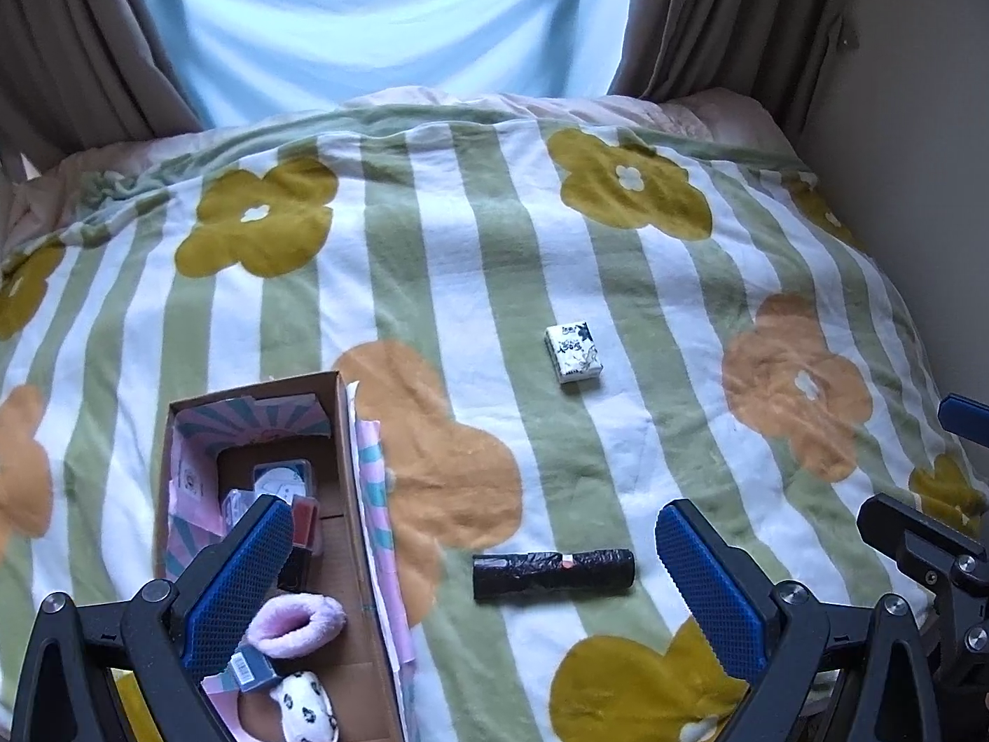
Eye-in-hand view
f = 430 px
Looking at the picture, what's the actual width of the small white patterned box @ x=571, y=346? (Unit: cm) That'd be about 5 cm.
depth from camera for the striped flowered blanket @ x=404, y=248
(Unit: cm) It's roughly 51 cm from the lens.
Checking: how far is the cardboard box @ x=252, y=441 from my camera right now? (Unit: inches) Roughly 15 in from the viewpoint.
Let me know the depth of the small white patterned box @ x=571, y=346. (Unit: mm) Its depth is about 457 mm.
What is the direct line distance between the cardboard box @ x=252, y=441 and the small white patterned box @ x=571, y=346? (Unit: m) ~0.35 m
